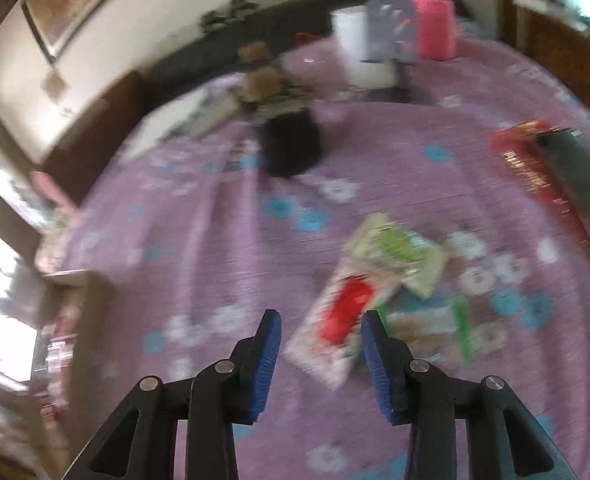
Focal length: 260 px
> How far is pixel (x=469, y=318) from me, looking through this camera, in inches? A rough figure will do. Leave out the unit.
5
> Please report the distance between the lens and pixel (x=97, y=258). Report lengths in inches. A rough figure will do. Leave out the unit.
12
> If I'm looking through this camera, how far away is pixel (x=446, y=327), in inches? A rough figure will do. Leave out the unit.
5
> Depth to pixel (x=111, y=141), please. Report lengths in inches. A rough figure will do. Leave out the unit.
46
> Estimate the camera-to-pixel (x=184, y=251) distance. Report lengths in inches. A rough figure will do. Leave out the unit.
9
